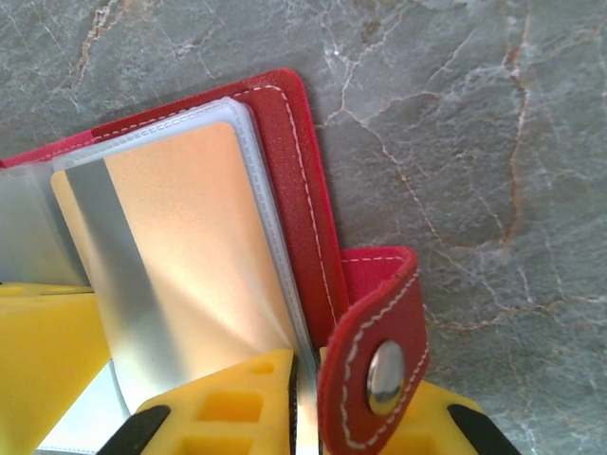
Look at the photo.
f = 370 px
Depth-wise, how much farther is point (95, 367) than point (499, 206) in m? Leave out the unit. 0.022
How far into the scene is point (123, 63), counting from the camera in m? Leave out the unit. 0.093
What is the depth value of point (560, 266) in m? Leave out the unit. 0.072
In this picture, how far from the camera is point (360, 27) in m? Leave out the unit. 0.073
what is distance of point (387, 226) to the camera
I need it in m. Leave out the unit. 0.082
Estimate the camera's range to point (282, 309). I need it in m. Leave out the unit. 0.087
